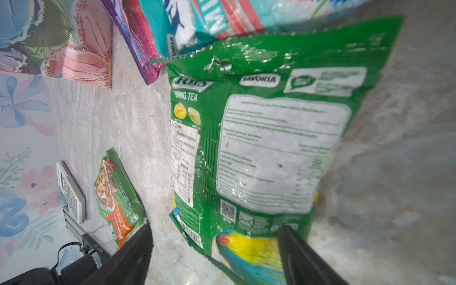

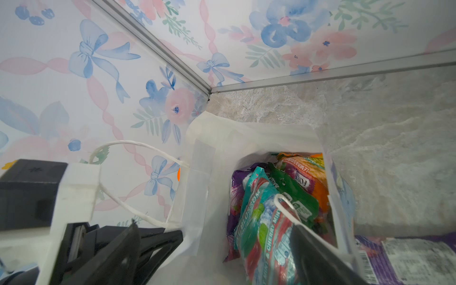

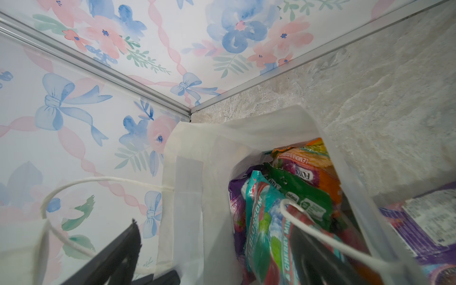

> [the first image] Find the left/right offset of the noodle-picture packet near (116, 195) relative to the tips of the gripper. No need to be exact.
Left by 6 inches
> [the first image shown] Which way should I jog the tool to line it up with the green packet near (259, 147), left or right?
Right
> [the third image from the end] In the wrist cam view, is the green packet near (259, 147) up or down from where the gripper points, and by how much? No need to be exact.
Up by 2 inches
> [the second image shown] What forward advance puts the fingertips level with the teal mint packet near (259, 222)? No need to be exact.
3 inches
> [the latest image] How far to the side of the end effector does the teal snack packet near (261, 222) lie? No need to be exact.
Right by 2 inches
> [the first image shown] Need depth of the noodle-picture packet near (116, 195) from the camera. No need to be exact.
9 inches
